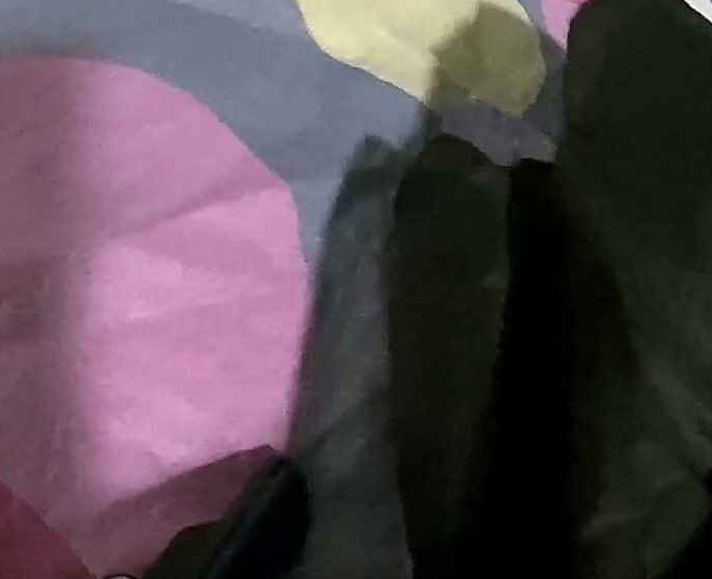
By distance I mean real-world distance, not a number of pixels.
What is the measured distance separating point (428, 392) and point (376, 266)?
37 millimetres

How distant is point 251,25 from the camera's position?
14.8cm

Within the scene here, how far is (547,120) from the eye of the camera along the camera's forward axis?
18.5 centimetres

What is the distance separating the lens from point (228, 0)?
148mm

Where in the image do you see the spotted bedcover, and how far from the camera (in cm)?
(55, 264), 10.8 cm

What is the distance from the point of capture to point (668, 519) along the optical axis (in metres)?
0.086

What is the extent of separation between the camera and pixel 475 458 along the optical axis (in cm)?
10.0

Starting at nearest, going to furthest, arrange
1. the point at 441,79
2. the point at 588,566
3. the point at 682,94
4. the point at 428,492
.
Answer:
1. the point at 588,566
2. the point at 428,492
3. the point at 682,94
4. the point at 441,79

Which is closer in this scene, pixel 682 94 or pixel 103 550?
pixel 103 550

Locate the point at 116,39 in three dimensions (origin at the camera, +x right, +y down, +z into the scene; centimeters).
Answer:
(-5.8, -5.5, 13.1)

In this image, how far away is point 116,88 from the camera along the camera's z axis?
126 millimetres

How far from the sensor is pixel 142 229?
11.8 centimetres

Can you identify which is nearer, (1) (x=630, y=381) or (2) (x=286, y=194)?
(1) (x=630, y=381)

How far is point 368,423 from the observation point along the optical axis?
12.2cm

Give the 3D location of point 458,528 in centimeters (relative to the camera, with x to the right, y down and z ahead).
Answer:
(1.5, 3.8, 9.7)

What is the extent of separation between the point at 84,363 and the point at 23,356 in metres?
0.012

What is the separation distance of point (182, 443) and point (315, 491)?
2.6 cm

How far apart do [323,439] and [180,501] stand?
0.098 feet
